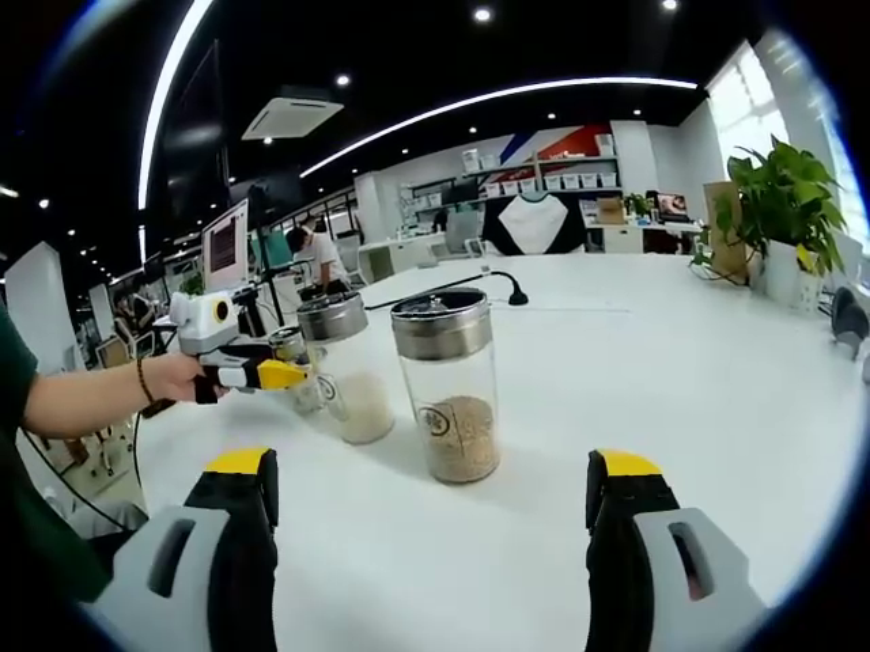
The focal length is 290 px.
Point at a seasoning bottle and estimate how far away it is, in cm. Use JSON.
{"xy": [442, 329], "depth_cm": 13.8}
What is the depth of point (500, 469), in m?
0.178
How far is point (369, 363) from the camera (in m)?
0.216
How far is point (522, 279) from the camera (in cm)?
67.9
